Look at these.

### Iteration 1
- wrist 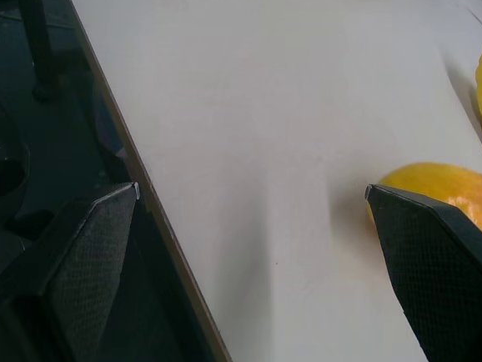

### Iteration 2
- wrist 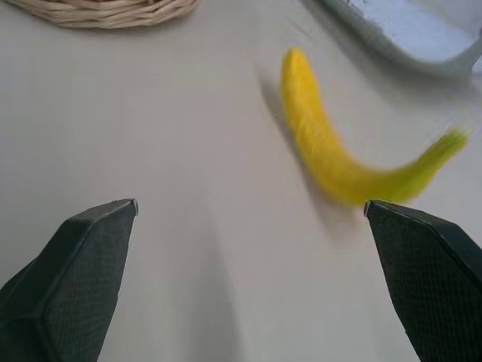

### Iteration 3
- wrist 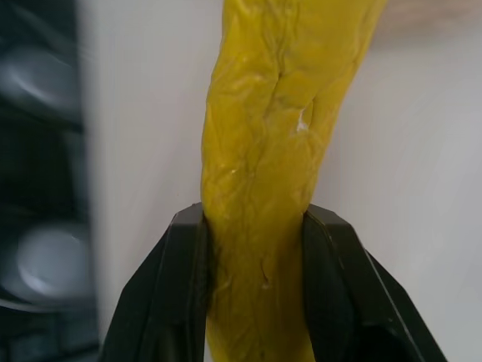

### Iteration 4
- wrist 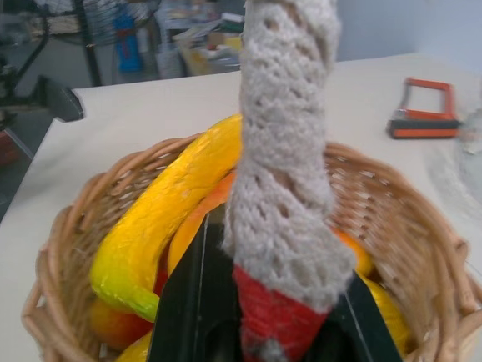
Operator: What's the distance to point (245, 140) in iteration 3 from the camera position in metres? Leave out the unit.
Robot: 0.073
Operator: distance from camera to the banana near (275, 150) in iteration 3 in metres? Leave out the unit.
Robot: 0.074
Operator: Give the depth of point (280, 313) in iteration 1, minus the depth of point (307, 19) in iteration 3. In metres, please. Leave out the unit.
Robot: 0.075
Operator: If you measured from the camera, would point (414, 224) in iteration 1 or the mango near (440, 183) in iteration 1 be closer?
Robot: point (414, 224) in iteration 1
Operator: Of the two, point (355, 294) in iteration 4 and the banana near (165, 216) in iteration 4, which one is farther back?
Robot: banana near (165, 216) in iteration 4
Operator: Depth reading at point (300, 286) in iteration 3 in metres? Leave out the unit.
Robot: 0.081
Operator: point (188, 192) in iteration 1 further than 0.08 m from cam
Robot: Yes
